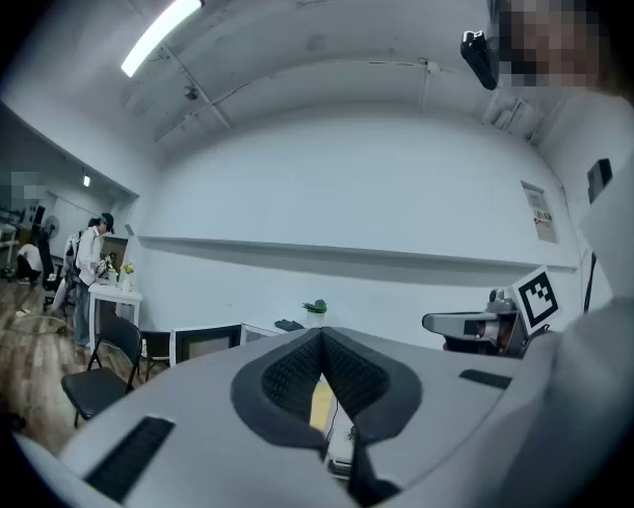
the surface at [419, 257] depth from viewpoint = 84.3 centimetres
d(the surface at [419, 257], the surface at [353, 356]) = 97.3 centimetres
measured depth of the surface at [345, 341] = 8.7 centimetres
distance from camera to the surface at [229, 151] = 145.3 centimetres
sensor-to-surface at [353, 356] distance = 7.4 centimetres
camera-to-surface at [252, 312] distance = 106.7 centimetres
